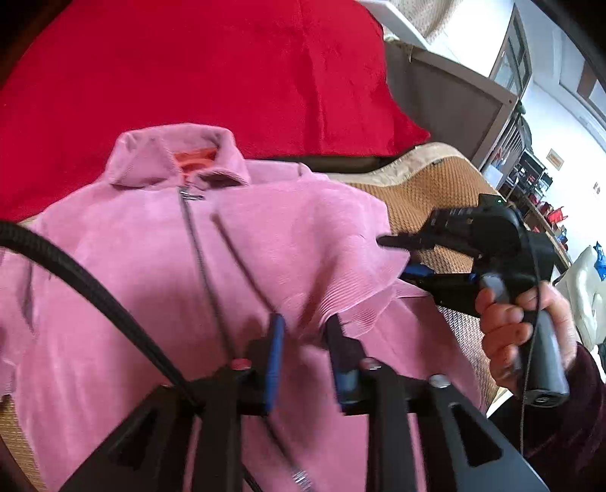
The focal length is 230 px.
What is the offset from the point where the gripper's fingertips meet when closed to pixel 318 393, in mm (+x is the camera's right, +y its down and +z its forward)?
(12, 57, 9)

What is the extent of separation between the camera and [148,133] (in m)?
0.207

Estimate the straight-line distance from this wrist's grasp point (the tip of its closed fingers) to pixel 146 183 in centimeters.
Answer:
23.2

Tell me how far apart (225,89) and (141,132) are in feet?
0.528

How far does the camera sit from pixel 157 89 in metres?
0.231

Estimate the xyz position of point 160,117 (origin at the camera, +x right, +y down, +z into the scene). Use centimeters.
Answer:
(-21.1, -21.2, 25.1)

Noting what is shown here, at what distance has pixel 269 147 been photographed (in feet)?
1.150

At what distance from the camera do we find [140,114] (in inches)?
9.09

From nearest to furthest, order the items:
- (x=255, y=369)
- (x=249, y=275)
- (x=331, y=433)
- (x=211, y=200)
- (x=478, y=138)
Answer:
(x=255, y=369) < (x=331, y=433) < (x=249, y=275) < (x=211, y=200) < (x=478, y=138)

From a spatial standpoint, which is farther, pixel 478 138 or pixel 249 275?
pixel 478 138

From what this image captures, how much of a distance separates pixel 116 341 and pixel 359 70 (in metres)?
0.655

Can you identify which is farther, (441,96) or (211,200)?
(441,96)

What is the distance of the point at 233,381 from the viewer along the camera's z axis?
0.231 ft

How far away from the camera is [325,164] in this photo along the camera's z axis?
422mm

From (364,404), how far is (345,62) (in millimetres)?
600

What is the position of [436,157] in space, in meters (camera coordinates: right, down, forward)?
(0.328, -0.249, 0.458)

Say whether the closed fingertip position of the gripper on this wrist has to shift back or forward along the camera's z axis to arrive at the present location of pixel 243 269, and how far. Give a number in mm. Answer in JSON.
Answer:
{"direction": "forward", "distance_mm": 47}

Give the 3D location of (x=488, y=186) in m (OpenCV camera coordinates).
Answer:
(0.509, -0.199, 0.457)

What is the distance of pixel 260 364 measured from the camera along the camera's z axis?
83 mm

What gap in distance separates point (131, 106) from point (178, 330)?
33.7 cm

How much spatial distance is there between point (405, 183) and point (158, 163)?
19.37 inches

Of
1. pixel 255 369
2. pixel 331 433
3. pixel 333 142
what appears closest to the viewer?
pixel 255 369

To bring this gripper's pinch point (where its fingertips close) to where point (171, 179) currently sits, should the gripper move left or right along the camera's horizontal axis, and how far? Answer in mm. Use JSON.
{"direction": "left", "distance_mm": 147}

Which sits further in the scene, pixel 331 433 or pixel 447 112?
pixel 447 112

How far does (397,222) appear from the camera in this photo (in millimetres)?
360

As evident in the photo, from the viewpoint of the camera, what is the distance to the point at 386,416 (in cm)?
5.2

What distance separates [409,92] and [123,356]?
971mm
